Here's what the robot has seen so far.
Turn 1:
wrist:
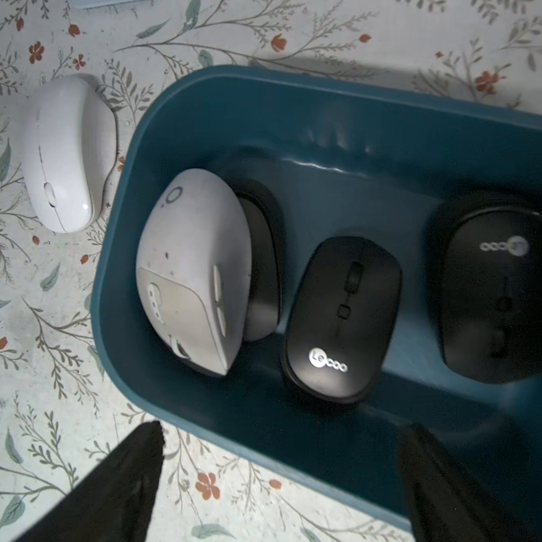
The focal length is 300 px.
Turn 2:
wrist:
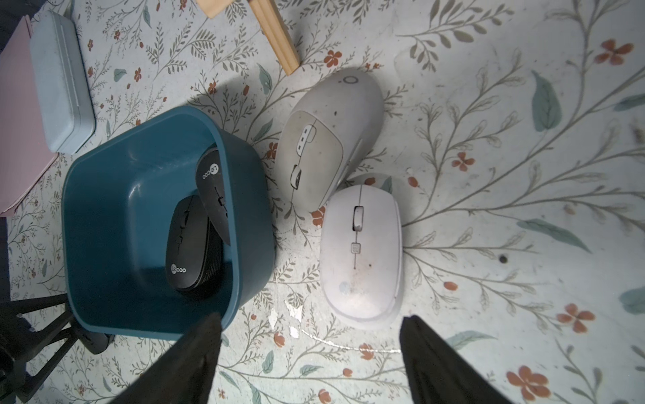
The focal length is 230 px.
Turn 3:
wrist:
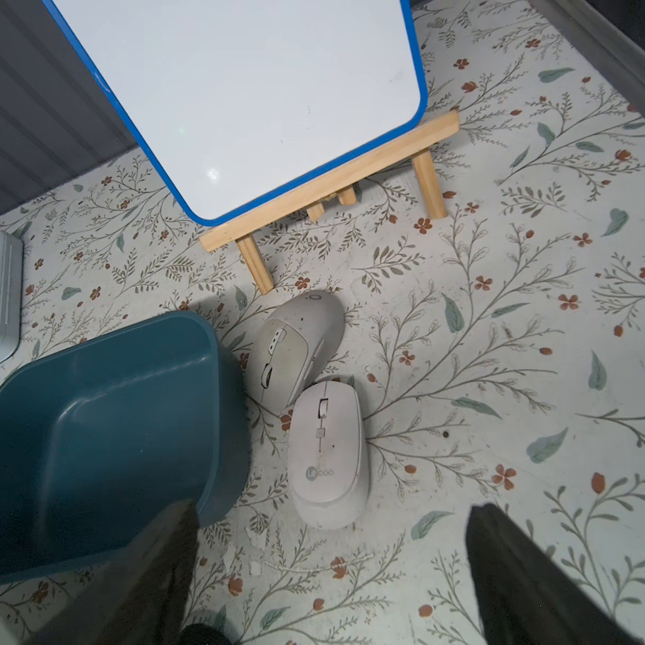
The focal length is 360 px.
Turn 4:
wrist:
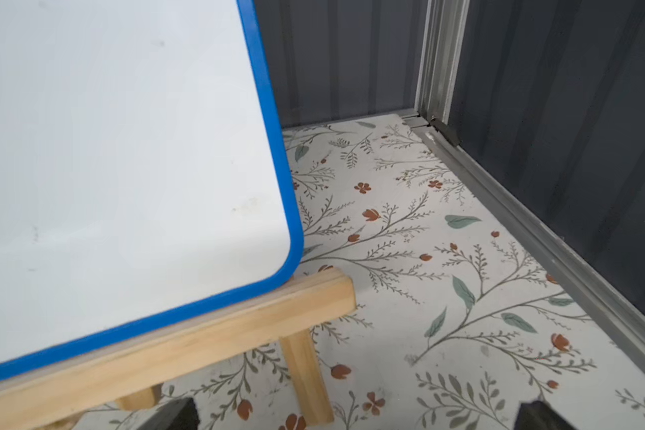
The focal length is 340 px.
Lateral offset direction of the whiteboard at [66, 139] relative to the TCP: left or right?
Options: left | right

left

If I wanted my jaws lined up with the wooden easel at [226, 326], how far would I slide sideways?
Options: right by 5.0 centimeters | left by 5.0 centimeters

left by 5.0 centimeters

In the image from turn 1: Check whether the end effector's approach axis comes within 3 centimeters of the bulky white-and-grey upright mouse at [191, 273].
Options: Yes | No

No

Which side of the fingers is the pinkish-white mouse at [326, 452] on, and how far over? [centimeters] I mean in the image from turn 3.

Left by 0.7 centimeters

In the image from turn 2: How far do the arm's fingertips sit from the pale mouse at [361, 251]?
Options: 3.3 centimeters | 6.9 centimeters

6.9 centimeters

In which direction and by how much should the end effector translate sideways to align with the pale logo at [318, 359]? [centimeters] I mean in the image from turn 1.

Right by 1.8 centimeters

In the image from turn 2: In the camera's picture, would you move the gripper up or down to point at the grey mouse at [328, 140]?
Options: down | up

up

